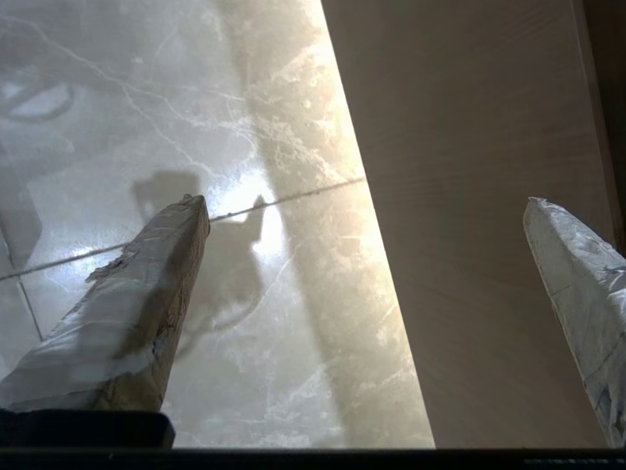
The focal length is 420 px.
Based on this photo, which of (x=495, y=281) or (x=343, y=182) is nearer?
(x=495, y=281)

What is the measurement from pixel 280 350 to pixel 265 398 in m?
0.072

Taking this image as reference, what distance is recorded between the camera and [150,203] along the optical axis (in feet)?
1.826

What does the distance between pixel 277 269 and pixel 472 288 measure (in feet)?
1.160

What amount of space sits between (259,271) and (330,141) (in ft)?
0.682

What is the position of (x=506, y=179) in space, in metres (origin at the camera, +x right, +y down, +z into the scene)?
(0.102, -0.029, 0.216)

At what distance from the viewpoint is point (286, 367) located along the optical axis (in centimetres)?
60.8

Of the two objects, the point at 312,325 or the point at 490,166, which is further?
the point at 312,325

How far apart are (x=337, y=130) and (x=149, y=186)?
26.5 centimetres

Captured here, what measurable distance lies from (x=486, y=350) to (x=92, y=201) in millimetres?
487

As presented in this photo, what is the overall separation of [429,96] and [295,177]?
0.348m

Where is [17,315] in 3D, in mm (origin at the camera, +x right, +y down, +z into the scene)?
(-361, 99, 531)

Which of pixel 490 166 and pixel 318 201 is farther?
pixel 318 201

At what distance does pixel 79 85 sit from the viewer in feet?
1.739

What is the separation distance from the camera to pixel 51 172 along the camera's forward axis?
0.529m

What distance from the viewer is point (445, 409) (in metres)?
0.378

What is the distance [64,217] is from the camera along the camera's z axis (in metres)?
0.535

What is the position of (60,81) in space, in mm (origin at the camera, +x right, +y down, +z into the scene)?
(-305, -187, 525)

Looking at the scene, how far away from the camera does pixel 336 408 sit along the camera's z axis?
62.9 centimetres

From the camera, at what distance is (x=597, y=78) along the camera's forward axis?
157 mm

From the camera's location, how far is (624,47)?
5.66 inches
